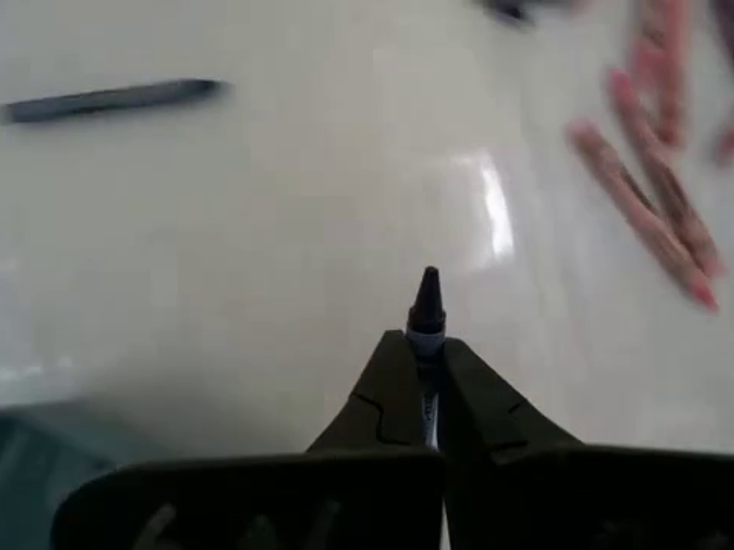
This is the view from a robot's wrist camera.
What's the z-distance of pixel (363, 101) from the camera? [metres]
0.207 metres.
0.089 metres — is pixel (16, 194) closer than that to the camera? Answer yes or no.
No.
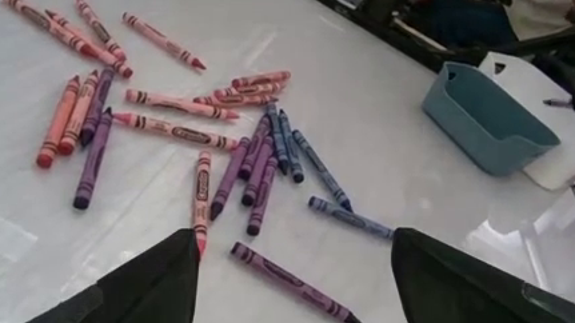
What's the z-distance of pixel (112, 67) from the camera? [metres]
0.297 metres.
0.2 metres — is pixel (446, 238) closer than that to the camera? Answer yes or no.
No.
